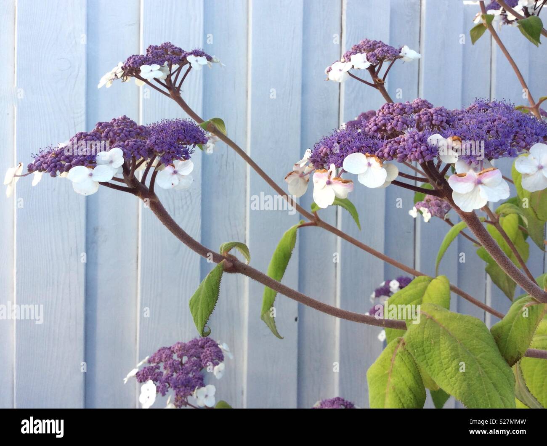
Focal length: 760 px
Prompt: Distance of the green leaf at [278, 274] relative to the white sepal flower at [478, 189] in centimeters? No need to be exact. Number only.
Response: 24

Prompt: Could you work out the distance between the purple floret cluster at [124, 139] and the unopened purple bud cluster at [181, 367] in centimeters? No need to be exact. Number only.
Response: 27

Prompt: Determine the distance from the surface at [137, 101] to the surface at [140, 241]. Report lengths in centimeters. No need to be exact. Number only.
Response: 15

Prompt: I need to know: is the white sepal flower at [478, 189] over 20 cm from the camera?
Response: yes

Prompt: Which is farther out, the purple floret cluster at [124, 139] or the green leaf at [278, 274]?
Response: green leaf

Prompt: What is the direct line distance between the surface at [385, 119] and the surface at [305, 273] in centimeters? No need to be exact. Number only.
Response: 40

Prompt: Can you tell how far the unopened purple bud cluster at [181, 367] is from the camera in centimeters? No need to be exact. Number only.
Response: 72

